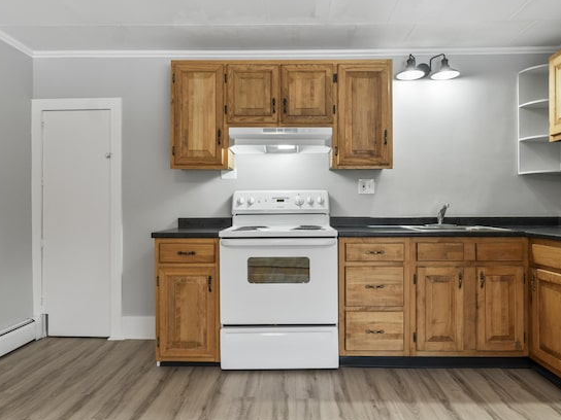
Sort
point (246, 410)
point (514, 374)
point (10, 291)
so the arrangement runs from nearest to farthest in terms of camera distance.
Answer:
1. point (246, 410)
2. point (514, 374)
3. point (10, 291)

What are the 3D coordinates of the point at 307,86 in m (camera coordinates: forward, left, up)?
(2.85, -0.21, 0.94)

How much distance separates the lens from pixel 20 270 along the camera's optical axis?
10.1ft

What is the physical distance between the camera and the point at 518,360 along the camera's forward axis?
8.31 feet

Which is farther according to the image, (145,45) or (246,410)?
(145,45)

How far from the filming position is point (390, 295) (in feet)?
8.30

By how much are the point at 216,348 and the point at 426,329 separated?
4.69 feet

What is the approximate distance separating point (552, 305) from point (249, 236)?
193cm

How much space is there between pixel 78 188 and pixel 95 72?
1010 mm

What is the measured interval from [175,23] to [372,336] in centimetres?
259

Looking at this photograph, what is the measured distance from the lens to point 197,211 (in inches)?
126

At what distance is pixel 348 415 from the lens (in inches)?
78.3

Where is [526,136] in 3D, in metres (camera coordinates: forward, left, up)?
(3.03, -2.02, 0.60)

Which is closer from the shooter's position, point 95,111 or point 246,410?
point 246,410

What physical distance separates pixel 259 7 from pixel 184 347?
233cm

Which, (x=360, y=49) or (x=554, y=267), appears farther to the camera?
(x=360, y=49)

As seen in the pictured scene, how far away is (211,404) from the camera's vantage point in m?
2.13

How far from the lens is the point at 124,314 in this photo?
126 inches

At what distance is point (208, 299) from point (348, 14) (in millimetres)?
2158

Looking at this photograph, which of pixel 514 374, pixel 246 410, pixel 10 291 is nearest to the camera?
pixel 246 410

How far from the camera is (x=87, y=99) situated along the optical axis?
3.23m

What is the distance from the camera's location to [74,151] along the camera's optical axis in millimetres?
3227

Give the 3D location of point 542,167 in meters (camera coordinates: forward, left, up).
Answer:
(3.02, -2.14, 0.35)
